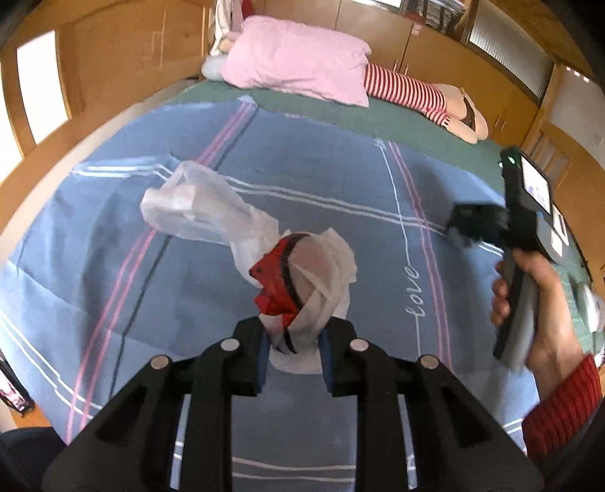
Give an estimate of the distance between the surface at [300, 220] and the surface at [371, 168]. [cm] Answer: 19.5 centimetres
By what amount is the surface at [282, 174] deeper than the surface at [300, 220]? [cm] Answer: 5.3 centimetres
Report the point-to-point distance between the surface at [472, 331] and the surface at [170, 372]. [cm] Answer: 30.6 centimetres
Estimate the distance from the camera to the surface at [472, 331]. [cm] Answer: 20.7 centimetres
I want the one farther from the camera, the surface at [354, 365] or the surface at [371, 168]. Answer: The surface at [371, 168]
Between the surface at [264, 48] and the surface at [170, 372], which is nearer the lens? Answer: The surface at [170, 372]
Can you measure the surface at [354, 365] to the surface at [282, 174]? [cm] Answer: 30.1 centimetres
